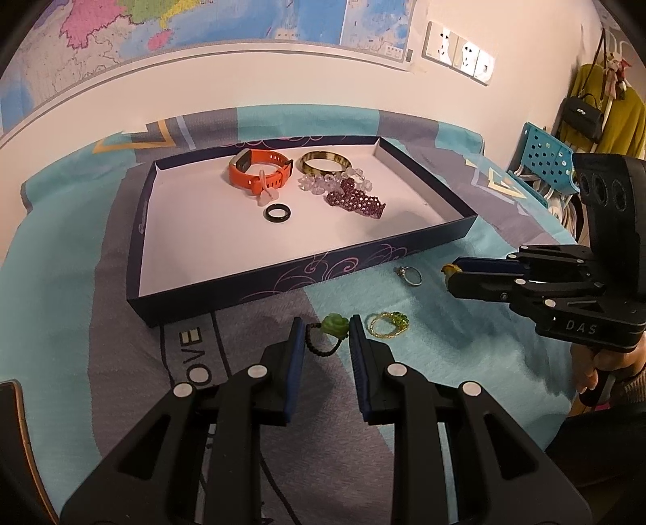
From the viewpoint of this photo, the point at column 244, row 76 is 0.280 m away.
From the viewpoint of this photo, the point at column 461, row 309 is 0.173 m away.
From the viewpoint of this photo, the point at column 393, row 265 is 0.195 m away.
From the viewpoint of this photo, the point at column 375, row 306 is 0.167 m away.
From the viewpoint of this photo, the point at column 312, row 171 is 0.260 m away.
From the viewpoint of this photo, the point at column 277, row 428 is 0.105 m away.
